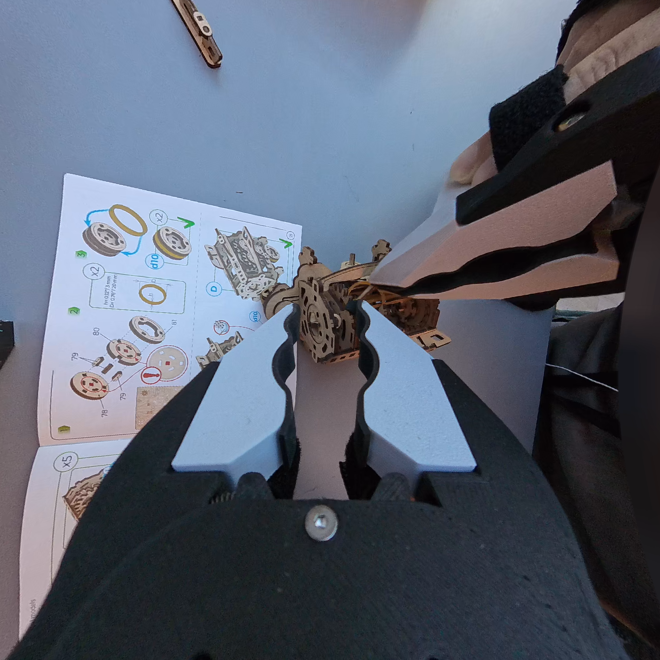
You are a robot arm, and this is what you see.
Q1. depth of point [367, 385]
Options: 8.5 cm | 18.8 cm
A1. 8.5 cm

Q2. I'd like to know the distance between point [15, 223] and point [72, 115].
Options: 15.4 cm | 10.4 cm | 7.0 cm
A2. 7.0 cm

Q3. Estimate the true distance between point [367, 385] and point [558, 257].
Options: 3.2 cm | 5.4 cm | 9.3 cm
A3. 9.3 cm

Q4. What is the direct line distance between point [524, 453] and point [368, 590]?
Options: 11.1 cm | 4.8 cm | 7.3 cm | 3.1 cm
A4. 4.8 cm

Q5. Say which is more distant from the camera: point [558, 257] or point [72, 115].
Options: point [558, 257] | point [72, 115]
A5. point [72, 115]

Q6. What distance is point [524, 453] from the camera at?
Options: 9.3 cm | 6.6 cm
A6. 6.6 cm

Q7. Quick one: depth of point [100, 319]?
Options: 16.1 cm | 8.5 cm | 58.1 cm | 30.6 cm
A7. 16.1 cm

